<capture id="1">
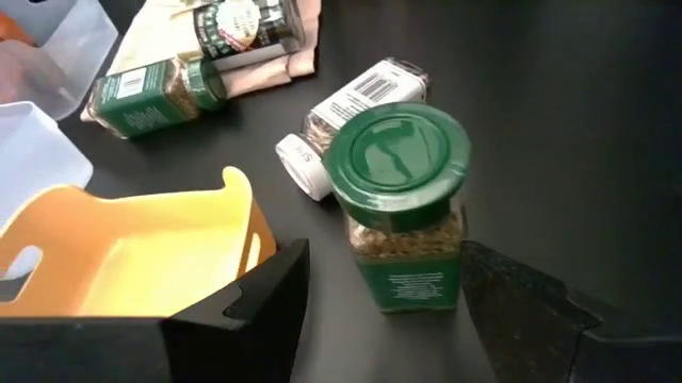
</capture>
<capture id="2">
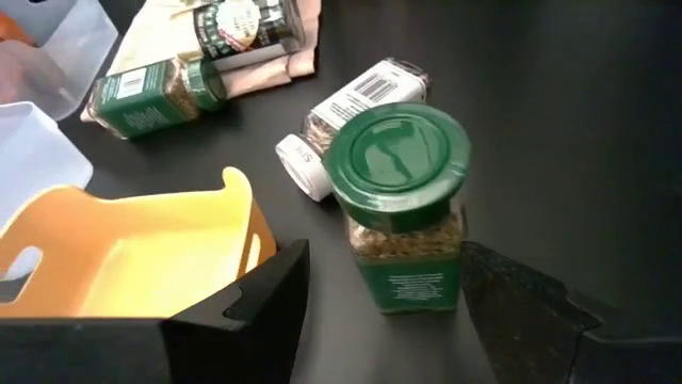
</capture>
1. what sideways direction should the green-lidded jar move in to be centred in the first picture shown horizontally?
Right.
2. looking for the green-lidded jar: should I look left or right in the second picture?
Left.
